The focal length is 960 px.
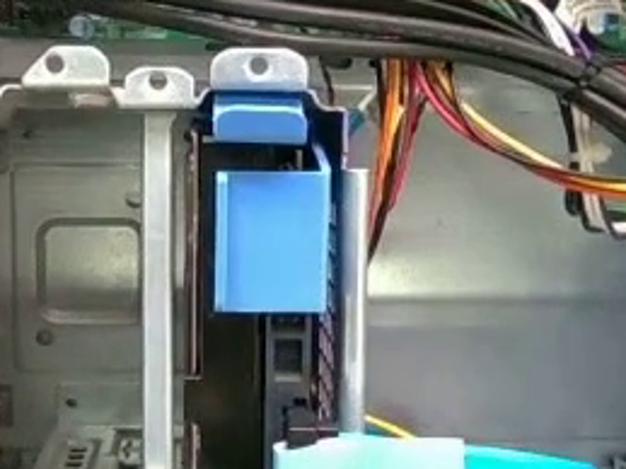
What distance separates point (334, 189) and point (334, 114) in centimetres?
1.4

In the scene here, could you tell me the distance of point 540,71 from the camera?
25.9 cm

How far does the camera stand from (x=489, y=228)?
344mm

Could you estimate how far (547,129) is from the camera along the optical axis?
0.341m

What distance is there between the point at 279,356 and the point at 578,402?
8.07 inches

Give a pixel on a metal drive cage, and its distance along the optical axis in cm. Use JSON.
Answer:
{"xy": [80, 431], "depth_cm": 32.4}

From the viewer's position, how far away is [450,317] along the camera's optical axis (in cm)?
34.6

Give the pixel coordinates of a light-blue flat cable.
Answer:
(436, 467)

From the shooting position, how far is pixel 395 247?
0.340m

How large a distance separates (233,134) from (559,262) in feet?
0.684

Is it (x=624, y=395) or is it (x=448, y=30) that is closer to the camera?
(x=448, y=30)

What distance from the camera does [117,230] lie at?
0.324 metres

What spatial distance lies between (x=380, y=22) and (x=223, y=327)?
0.101m

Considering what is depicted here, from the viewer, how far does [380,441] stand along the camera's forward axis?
175 millimetres

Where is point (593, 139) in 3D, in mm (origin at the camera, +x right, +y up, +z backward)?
(79, 27, -276)

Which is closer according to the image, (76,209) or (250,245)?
(250,245)

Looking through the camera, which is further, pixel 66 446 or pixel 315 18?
pixel 66 446

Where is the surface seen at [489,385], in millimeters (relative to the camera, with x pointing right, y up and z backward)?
(63, -55, -350)

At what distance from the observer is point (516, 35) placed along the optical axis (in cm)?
25.8
